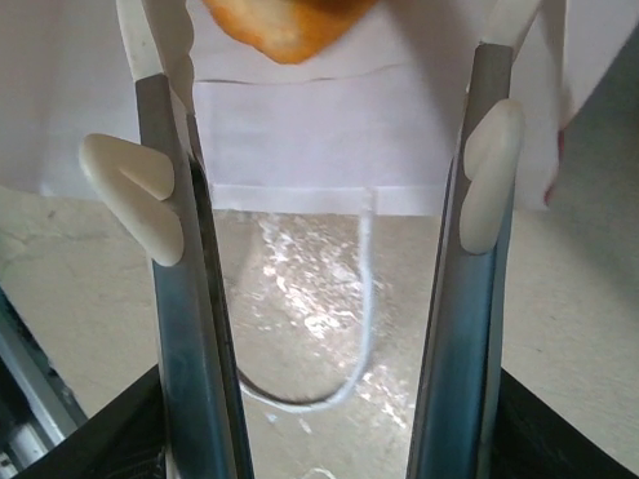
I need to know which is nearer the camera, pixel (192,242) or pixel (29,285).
Pixel (192,242) is the nearer one.
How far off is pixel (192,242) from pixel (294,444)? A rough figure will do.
Best guess: 165 millimetres.
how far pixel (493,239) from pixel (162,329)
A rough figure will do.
About 53 millimetres.
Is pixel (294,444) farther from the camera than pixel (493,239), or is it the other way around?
Pixel (294,444).
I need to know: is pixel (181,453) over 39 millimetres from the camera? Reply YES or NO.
YES.
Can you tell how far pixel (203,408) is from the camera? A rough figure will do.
76 millimetres, roughly.
